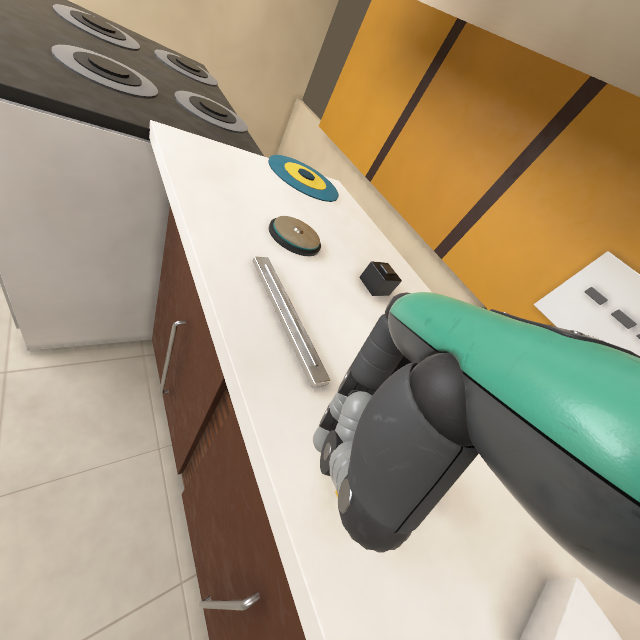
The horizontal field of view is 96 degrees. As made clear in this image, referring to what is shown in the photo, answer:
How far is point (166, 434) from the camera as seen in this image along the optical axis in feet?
3.492

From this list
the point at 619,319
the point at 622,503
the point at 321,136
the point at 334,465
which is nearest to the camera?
the point at 622,503

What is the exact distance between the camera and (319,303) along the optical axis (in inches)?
20.76

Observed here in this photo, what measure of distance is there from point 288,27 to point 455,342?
222.6cm

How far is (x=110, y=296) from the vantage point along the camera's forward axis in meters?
1.003

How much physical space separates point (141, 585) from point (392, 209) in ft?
5.300

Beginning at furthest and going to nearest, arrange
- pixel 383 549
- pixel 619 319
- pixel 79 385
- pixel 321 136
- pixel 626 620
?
pixel 321 136
pixel 79 385
pixel 619 319
pixel 626 620
pixel 383 549

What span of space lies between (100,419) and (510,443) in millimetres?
1279

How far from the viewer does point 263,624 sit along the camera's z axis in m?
0.465

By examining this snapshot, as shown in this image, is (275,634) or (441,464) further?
(275,634)

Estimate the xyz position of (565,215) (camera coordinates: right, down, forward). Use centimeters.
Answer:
(69.7, -29.7, 81.1)

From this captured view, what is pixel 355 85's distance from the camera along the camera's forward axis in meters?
1.391

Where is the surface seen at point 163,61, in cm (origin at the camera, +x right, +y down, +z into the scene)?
(-57.5, -95.0, 105.1)

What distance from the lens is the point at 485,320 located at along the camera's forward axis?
93 mm

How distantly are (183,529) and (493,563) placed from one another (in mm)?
939

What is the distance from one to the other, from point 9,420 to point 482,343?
1336mm

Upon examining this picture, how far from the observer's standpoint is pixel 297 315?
45.9 cm

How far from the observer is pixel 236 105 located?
1.770 meters

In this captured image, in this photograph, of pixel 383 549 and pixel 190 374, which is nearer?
pixel 383 549

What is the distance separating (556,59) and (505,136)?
248 millimetres

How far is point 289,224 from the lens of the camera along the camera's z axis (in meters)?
0.626

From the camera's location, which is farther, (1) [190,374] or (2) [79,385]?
(2) [79,385]

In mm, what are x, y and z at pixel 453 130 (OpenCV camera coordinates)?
(486, -689, 1040)
